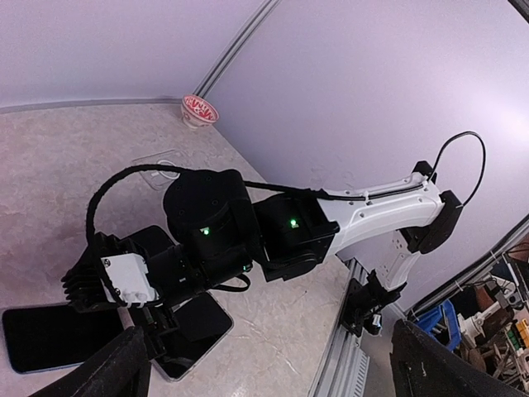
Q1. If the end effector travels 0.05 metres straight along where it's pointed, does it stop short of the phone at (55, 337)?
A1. Yep.

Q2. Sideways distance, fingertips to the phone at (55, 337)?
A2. The left-right offset of the phone at (55, 337) with respect to the end effector is 0.229 metres to the left.

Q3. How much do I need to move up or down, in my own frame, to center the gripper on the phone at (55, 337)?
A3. Looking through the wrist camera, the vertical separation between the gripper's forward line and the phone at (55, 337) is 0.152 metres down.

